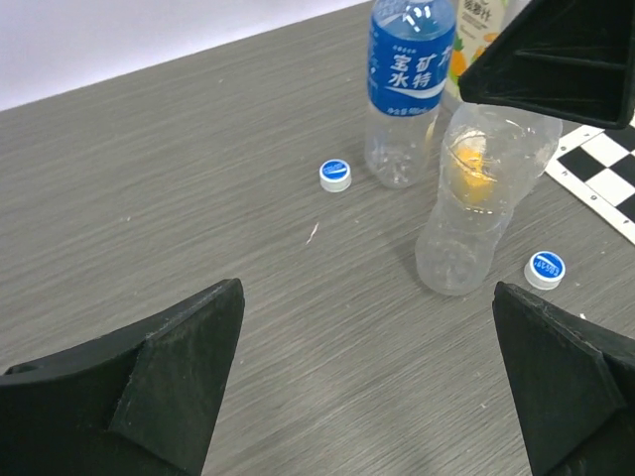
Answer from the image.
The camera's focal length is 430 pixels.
1. Is the robot's tool lined up with the wider bottle at (411, 30), allowing 3.8 cm of error? (yes/no)
yes
2. If the gripper moves 5.4 cm in the direction it points, is it still short of the cap at (546, 267), or not? (yes/no)
yes
3. Left or right of the gripper: the cap at (546, 267)?
right
